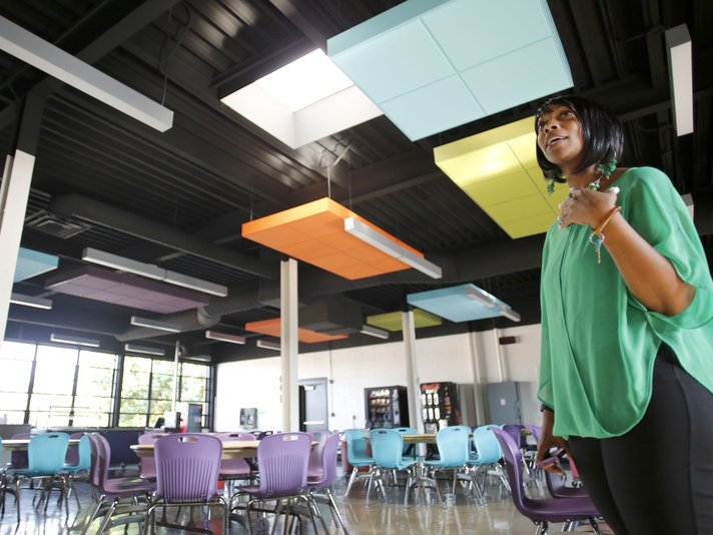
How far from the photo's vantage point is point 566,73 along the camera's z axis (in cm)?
393

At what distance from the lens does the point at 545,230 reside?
7.95 metres

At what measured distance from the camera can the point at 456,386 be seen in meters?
13.3

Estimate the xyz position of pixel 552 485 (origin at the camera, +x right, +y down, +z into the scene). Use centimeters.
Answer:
(114, 127, 285)

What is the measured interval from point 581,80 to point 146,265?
6696mm

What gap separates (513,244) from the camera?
346 inches

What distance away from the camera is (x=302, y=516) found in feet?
17.0

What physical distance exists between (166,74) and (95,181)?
295 cm

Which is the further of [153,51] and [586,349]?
[153,51]

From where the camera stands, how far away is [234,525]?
4.93m

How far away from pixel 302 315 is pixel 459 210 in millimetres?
5415

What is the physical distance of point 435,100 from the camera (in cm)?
422

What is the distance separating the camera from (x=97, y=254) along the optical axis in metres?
7.10

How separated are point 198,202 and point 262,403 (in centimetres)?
1099

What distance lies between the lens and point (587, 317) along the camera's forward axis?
2.35 ft

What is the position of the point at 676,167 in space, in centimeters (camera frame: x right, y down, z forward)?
(444, -138, 682)

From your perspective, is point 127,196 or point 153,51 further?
point 127,196

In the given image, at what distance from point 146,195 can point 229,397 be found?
12226mm

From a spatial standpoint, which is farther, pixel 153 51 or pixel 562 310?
pixel 153 51

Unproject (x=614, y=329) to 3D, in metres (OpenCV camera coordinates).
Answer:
(0.35, 0.08, 0.67)

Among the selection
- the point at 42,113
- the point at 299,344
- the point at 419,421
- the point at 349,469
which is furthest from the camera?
the point at 299,344

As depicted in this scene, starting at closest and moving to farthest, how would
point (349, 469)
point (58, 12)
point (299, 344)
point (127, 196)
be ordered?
1. point (58, 12)
2. point (127, 196)
3. point (349, 469)
4. point (299, 344)

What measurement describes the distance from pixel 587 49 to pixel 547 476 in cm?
387
